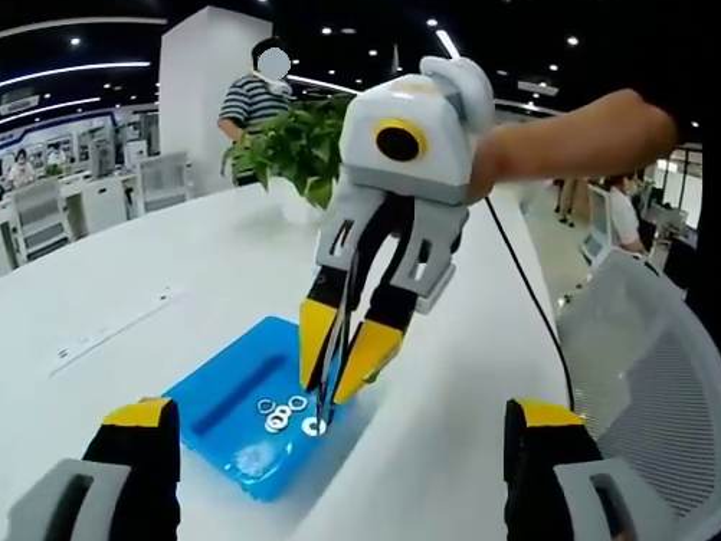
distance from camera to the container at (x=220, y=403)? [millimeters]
Somewhere near 256 mm.

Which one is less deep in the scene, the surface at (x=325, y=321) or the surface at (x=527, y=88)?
Pretty sure it's the surface at (x=325, y=321).

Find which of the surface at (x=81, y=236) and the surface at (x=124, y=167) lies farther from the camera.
The surface at (x=124, y=167) sits farther back.

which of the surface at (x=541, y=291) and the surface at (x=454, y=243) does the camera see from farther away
The surface at (x=541, y=291) is more distant.

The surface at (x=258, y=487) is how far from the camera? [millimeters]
Maybe 156 mm.

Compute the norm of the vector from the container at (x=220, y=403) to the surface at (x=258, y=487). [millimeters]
Looks like 122 mm.

